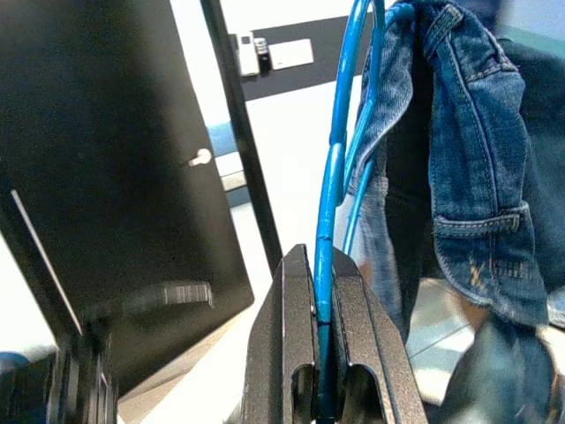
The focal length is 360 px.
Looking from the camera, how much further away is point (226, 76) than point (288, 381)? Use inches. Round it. 38 inches
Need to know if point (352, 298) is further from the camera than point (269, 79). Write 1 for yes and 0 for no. 0
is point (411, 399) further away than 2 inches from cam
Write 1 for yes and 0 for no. 1
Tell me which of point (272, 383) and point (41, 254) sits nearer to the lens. point (272, 383)
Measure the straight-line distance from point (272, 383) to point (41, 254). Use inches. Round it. 45 inches
